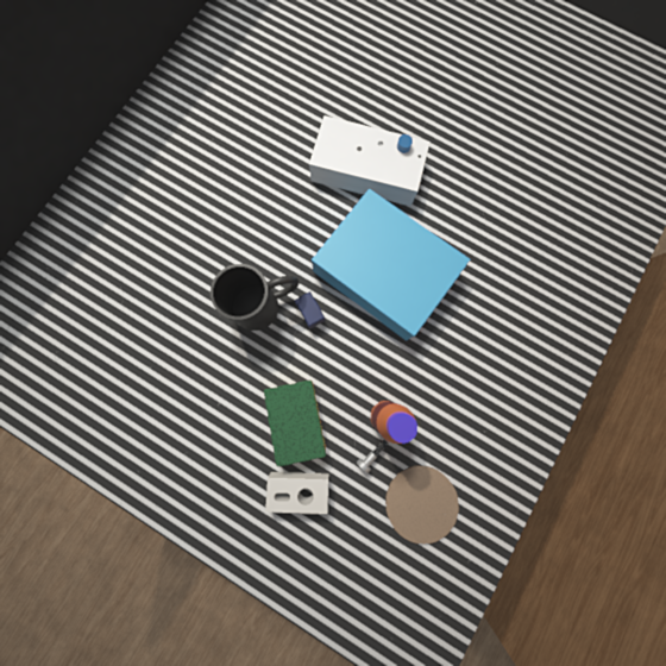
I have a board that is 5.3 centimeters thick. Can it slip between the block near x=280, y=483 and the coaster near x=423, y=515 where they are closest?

yes

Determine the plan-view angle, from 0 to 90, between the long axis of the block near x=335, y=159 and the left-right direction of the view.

15°

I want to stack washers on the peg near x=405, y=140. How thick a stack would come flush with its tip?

1.1 centimeters

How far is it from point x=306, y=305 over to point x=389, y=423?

18.7 centimeters

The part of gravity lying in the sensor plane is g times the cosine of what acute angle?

82°

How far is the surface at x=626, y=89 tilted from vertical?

90°

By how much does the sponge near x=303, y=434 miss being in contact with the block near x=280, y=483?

1.4 centimeters

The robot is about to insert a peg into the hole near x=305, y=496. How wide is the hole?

2.0 centimeters

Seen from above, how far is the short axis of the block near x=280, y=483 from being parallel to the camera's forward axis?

2°

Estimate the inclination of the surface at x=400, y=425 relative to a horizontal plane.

0°

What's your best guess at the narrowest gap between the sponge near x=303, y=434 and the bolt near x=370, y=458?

4.2 centimeters

